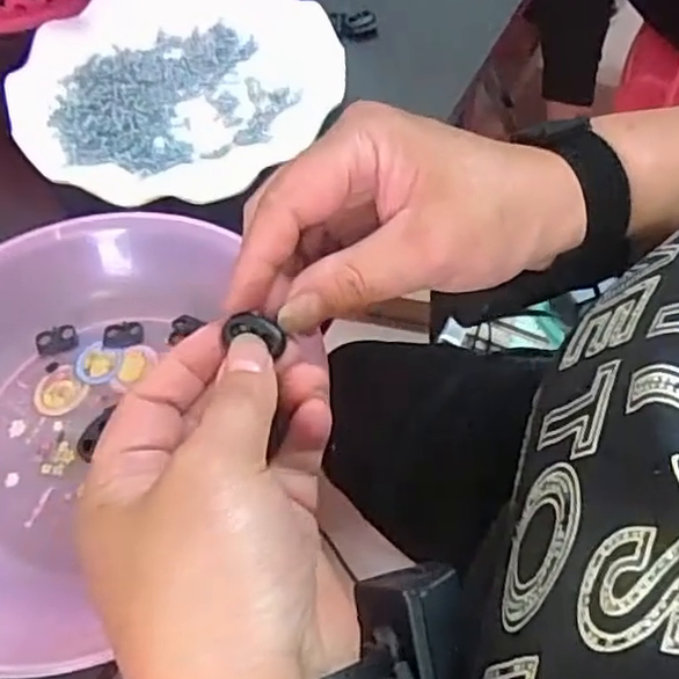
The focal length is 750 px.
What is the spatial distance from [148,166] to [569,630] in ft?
1.076

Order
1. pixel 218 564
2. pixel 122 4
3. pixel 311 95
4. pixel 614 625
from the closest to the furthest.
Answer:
1. pixel 614 625
2. pixel 218 564
3. pixel 311 95
4. pixel 122 4

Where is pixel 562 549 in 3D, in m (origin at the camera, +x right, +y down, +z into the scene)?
(0.062, 0.057, 0.204)

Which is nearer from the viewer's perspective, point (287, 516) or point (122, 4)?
point (287, 516)

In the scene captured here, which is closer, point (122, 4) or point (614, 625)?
point (614, 625)

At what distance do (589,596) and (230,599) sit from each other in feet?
0.290

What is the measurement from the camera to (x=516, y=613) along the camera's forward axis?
0.697ft

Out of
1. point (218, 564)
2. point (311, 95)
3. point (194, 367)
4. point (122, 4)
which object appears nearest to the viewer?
point (218, 564)

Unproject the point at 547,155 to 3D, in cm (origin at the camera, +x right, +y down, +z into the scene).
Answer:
(8.1, -7.1, 27.8)

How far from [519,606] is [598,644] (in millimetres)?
40

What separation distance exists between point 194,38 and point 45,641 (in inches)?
13.56

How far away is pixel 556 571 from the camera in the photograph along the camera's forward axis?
0.661 feet

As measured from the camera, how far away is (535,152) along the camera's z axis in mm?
278

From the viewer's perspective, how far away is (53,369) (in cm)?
37.0

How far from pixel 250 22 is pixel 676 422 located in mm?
376

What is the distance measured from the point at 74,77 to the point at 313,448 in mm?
306

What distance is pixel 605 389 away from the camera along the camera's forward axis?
0.224 metres

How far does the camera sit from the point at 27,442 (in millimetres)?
353

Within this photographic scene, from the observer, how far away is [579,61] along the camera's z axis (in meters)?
1.027

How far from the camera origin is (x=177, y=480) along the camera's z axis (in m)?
0.211

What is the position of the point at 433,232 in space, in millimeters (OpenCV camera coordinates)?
(33, -37, 251)

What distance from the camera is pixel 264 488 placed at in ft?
0.689

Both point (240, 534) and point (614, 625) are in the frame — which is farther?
point (240, 534)
